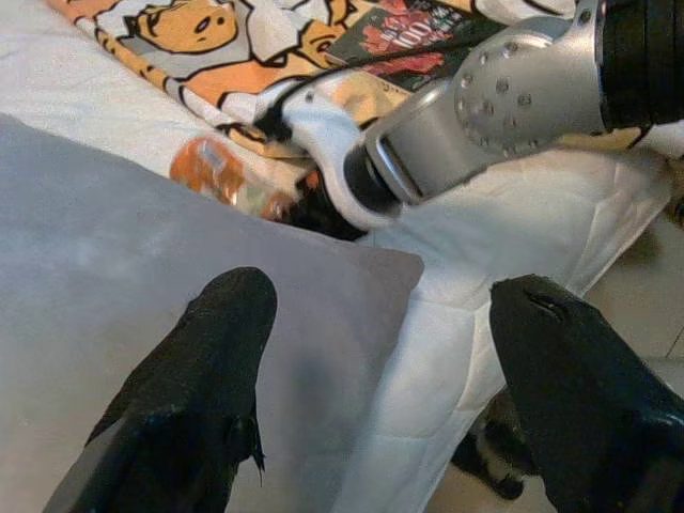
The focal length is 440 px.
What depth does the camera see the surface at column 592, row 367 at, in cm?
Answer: Approximately 7 cm.
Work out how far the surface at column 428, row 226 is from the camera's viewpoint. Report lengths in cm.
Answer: Approximately 39 cm.
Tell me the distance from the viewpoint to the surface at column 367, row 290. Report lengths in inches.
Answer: Approximately 10 in.
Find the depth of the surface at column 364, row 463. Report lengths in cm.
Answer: Approximately 32 cm.
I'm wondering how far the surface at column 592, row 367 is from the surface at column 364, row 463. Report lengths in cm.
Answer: Approximately 29 cm.
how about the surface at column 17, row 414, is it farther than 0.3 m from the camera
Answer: No.
